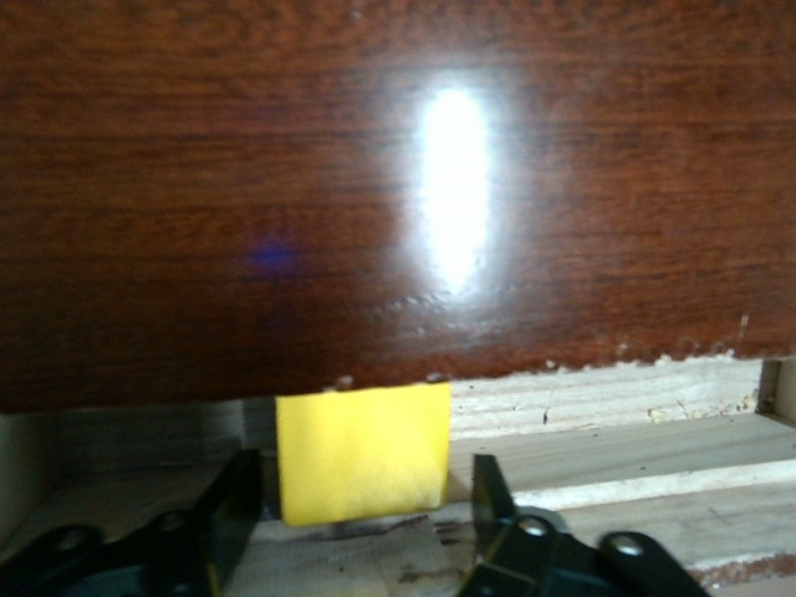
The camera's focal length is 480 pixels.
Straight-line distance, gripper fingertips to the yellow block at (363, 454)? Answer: ~2.8 cm.
